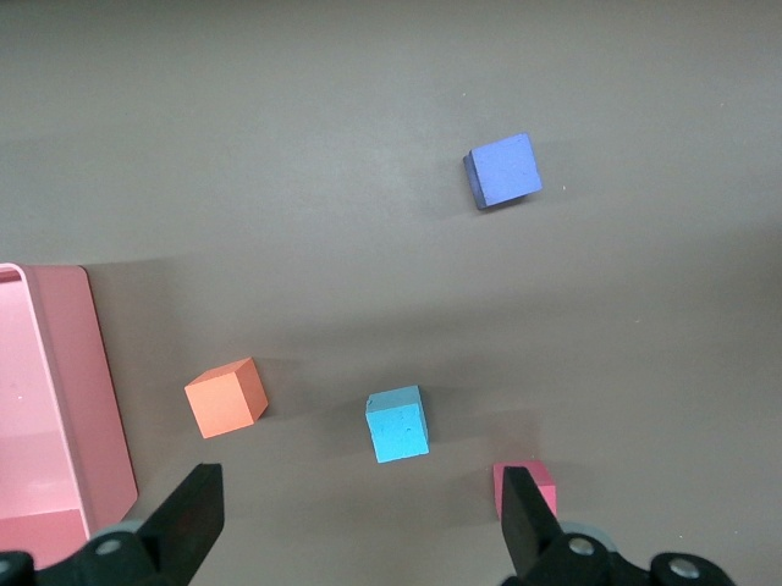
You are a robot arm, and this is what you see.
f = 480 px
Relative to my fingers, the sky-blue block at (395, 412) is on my right.
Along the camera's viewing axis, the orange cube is 507 millimeters out.
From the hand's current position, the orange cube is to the left.
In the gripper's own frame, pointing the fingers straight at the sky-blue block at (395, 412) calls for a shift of 10 millimeters to the right and 88 millimeters down.
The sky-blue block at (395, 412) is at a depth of 503 millimeters.
